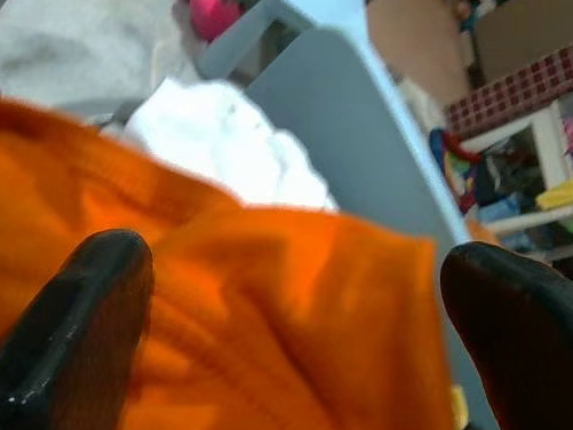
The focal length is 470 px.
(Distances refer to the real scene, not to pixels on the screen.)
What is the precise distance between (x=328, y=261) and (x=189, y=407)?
0.049m

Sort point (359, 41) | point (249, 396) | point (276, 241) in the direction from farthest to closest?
point (359, 41) → point (276, 241) → point (249, 396)

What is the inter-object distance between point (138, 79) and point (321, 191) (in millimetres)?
868

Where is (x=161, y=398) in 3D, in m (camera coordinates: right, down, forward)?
(-0.026, 0.039, 0.096)

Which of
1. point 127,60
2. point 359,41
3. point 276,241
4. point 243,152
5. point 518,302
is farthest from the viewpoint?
point 127,60

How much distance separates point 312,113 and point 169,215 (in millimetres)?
243

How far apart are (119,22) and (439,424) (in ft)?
3.661

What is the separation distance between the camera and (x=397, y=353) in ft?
0.328

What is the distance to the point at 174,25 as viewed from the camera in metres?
1.129

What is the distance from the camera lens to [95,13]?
991mm

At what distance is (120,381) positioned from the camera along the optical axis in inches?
3.20

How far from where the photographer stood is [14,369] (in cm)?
5.6

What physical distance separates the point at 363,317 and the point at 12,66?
95.7cm

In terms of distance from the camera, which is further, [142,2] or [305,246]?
[142,2]

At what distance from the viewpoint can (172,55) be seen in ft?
3.609

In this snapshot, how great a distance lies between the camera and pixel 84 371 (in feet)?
0.210

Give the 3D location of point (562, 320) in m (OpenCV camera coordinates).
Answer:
(0.040, 0.015, 0.068)

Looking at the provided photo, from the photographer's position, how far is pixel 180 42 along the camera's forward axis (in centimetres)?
112.8

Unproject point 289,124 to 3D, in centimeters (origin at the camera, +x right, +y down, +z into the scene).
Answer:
(0.2, -7.7, 39.7)

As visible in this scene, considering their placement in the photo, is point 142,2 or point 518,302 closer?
point 518,302

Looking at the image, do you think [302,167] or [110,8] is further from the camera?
[110,8]

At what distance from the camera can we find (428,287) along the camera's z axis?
0.354 ft

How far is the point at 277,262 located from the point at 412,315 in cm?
3.4
